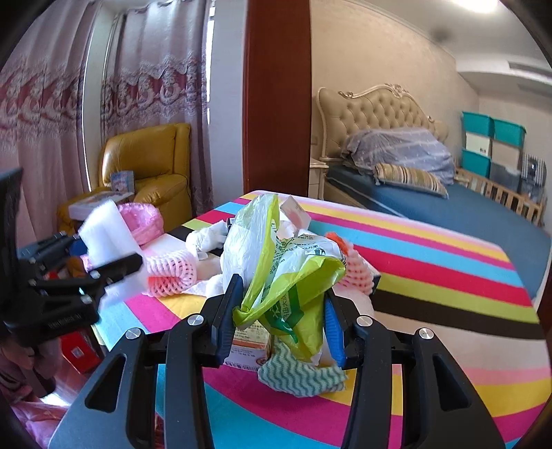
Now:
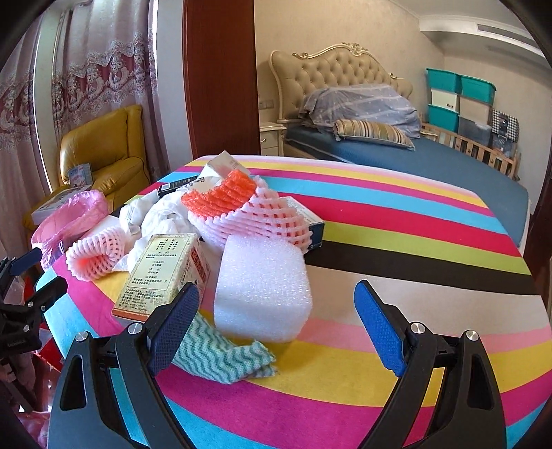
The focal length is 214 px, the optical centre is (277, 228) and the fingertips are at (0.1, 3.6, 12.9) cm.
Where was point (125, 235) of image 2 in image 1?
[194, 260]
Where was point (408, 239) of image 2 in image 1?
[443, 291]
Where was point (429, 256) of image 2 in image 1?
[459, 307]
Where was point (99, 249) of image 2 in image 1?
[175, 271]
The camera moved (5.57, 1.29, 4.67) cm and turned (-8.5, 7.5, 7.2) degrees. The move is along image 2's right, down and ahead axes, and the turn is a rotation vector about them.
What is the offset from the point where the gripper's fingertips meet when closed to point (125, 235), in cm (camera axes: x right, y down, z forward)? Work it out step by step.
In image 1: (194, 260)
Lens distortion: too large to triangulate
Depth by eye ~ 24.5 cm
Right of the camera ~ -21.5 cm
Down from the camera ~ 1.1 cm
Offset = (right, down, depth) - fingertips = (-21.5, 1.1, 24.5) - (0.1, 3.6, 12.9) = (-21.6, -2.5, 11.6) cm
Between the fingers? no
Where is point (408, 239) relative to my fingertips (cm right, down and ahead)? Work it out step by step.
In image 1: (443, 291)
Lens distortion: too large to triangulate
Depth by eye ~ 24.5 cm
Right of the camera ~ 17.5 cm
Down from the camera ~ 1.5 cm
Offset = (right, down, depth) - fingertips = (17.5, 1.5, 24.5) - (0.1, 3.6, 12.9) = (17.4, -2.1, 11.6) cm
Between the fingers? no
